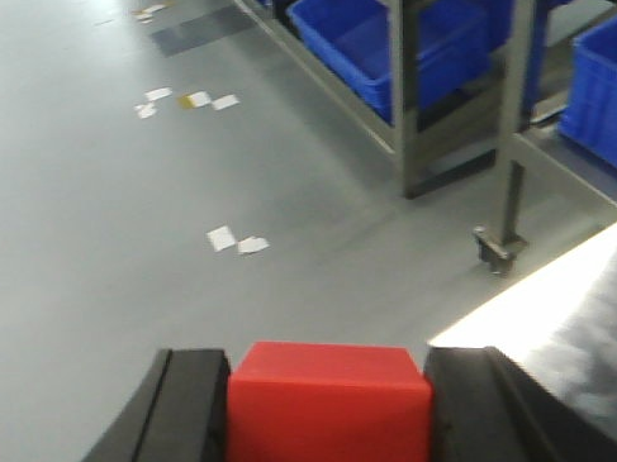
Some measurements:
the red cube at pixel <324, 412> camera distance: 10 cm
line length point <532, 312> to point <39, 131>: 165 cm
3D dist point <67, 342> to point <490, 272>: 87 cm
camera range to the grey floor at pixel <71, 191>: 156 cm
